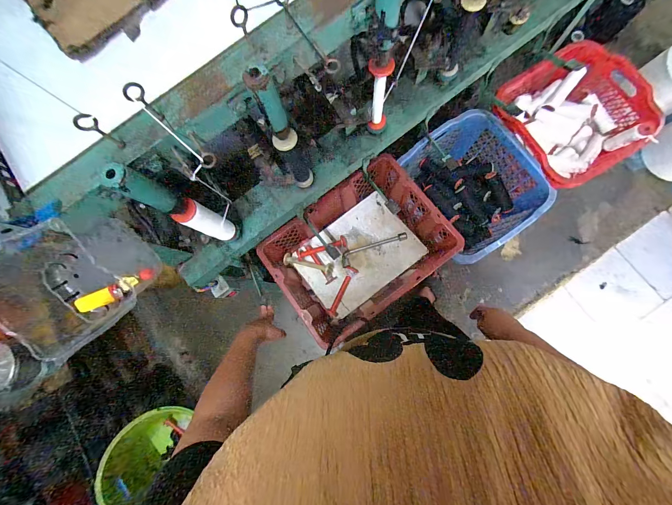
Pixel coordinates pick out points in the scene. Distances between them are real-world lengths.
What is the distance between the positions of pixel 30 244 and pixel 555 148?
1.36 meters

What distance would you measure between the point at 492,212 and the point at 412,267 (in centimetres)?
41.2

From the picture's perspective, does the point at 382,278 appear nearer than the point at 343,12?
No

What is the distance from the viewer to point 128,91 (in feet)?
1.00

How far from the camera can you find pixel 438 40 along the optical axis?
58.1cm

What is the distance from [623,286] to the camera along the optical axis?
119.5cm

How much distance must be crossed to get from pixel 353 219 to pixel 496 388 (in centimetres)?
73.1

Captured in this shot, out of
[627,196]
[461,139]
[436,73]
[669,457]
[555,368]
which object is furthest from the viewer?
[627,196]

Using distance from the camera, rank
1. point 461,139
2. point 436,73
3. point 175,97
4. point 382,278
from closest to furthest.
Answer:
1. point 175,97
2. point 436,73
3. point 382,278
4. point 461,139

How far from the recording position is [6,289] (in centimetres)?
36.1

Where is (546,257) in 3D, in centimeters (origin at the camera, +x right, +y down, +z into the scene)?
(90.5, 2.3, 123.7)

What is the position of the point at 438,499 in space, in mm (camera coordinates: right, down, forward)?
(60, 144, 168)

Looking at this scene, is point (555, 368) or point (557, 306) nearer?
point (555, 368)

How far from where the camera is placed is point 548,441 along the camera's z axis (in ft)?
0.57

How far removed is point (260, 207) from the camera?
63.5 centimetres

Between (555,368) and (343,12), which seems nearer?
(555,368)

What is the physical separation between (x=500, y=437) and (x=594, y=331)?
4.634 ft

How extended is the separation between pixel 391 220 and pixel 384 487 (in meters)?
0.78

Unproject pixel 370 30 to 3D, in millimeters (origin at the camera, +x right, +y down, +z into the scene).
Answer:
(47, -303, 392)

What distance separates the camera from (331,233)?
2.960ft

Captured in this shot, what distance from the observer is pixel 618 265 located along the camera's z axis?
1.20 metres

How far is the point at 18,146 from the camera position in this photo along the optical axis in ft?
1.18
